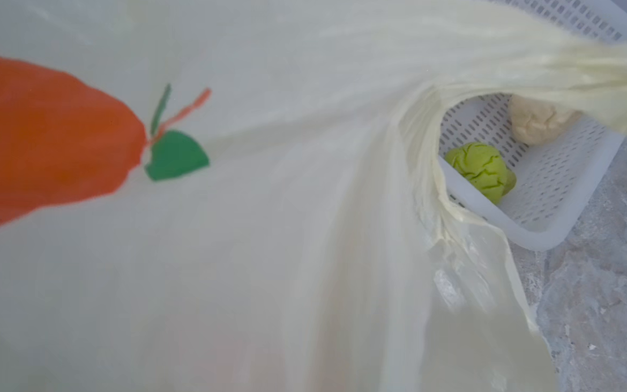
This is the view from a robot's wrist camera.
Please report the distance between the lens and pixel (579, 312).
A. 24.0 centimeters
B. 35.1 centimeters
B
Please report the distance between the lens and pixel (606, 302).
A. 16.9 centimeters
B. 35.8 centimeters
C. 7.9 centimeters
B
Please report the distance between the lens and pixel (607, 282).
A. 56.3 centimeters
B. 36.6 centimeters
B
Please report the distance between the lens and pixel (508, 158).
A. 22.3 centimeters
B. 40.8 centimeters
B
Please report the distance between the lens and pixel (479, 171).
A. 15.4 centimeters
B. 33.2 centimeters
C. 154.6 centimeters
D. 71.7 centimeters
B
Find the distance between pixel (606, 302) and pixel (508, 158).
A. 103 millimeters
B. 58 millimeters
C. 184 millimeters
C
